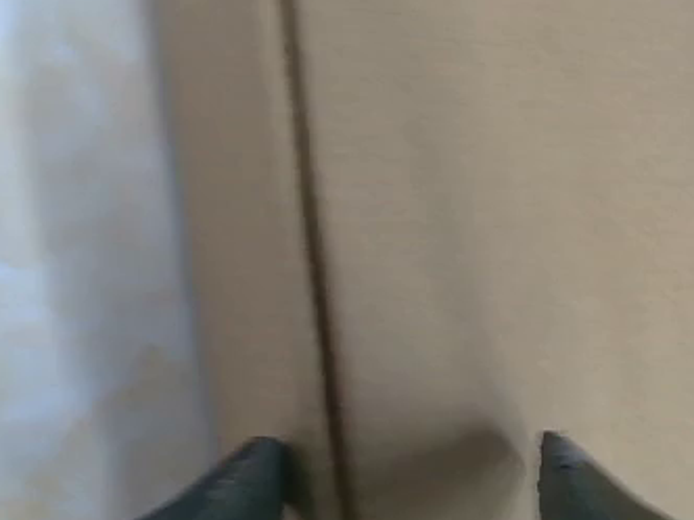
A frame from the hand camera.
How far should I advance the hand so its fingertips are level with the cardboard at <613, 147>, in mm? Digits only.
64
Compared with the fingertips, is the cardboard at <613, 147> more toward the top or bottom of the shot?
top
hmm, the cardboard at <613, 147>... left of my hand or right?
right
